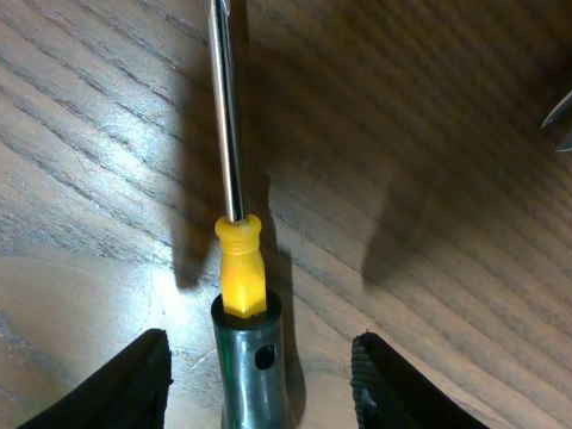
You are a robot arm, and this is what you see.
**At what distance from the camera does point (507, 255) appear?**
~10.7 cm.

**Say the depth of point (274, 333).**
~9.4 cm.

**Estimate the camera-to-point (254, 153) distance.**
~9.0 cm.

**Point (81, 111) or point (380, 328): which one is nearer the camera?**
Point (81, 111).

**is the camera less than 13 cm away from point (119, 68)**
Yes.

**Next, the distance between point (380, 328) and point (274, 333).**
~3.8 cm.

